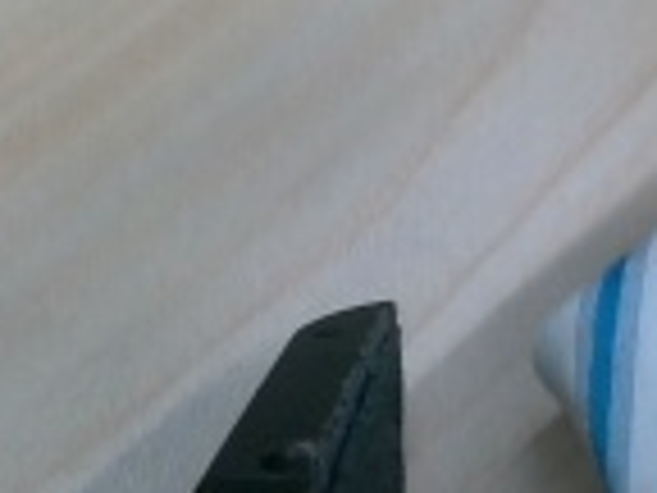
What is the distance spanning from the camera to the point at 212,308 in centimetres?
12.3

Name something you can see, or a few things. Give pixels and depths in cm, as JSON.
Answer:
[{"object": "pale worktop", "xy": [25, 66], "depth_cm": 14.1}]

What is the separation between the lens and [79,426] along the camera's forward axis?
11.7 cm

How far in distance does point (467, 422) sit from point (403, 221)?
28mm

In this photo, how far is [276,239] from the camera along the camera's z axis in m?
0.127

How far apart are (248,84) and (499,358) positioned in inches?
1.98

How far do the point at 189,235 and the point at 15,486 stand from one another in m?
0.035

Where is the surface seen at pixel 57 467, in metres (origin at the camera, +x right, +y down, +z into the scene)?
(-0.029, 0.025, 0.115)

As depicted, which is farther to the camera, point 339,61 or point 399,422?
point 339,61

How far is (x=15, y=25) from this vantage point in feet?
0.472

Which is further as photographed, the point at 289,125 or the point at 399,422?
the point at 289,125

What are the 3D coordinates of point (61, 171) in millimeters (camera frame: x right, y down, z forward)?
(-32, -9, 133)

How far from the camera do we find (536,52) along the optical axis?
13.8 cm

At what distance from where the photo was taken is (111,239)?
0.420 feet

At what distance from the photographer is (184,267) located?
0.413 ft

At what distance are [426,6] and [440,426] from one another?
6.2 centimetres

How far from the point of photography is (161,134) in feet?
0.442

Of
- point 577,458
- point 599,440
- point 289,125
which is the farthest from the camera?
point 289,125
